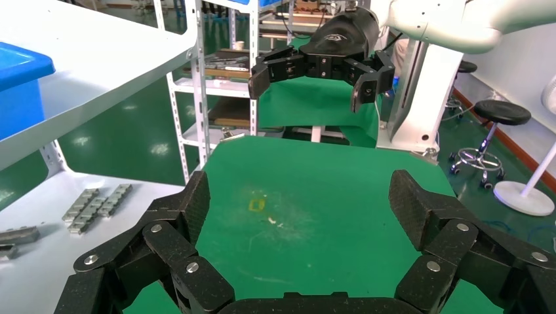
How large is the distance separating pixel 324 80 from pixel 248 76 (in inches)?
17.92

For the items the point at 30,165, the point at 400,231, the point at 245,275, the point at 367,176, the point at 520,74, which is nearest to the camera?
the point at 245,275

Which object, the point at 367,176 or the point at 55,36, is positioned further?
the point at 367,176

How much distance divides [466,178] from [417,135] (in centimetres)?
63.6

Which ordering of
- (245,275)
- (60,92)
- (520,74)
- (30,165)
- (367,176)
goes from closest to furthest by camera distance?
(60,92), (245,275), (367,176), (30,165), (520,74)

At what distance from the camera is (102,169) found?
1977 millimetres

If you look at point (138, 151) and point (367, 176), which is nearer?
point (367, 176)

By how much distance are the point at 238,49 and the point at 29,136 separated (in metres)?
1.88

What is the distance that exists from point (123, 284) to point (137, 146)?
7.791ft

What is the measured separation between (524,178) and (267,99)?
2157mm

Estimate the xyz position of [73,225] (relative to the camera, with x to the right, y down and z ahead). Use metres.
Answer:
(-0.455, 0.144, 0.625)

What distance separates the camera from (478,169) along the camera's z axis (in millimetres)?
2259

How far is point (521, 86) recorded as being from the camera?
2392 mm

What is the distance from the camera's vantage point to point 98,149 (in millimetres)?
2167

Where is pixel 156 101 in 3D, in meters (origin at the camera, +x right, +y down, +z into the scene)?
(-1.264, -0.609, 2.936)

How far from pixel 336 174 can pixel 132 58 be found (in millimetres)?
492

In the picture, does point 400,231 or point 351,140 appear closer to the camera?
point 400,231

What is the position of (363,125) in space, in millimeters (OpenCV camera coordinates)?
(406, -169, 1365)

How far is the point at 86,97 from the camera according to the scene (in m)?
0.35

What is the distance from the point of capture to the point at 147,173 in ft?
6.46

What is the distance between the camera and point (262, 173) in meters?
0.68

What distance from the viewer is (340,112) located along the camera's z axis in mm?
1361

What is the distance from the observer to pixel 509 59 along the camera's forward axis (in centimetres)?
255.2
